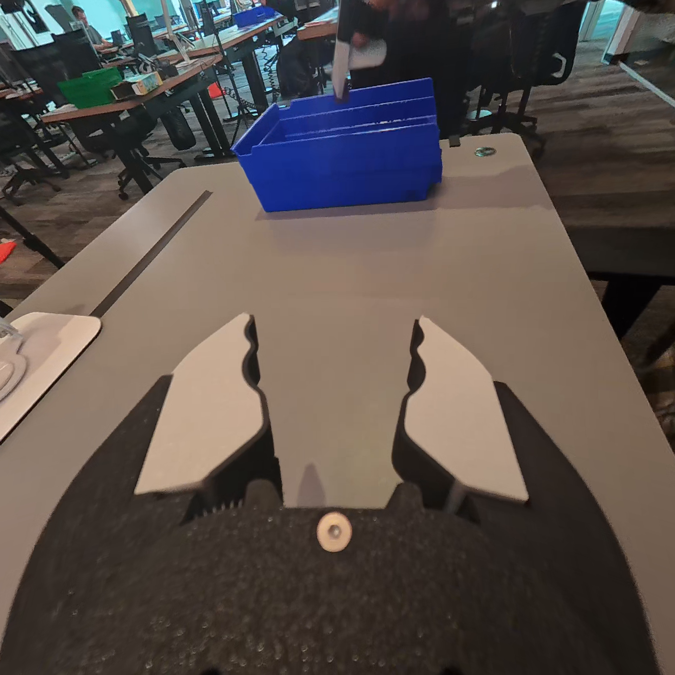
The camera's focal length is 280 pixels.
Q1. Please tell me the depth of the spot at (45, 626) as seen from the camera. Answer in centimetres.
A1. 4.2 centimetres

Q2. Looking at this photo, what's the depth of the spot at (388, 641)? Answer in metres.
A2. 0.039 metres

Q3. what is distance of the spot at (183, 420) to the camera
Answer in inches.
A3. 2.9 inches

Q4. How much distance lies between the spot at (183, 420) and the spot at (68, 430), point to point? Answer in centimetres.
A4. 31.1 centimetres

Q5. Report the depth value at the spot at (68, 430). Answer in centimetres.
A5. 27.8 centimetres

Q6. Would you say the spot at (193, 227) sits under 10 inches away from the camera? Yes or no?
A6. no

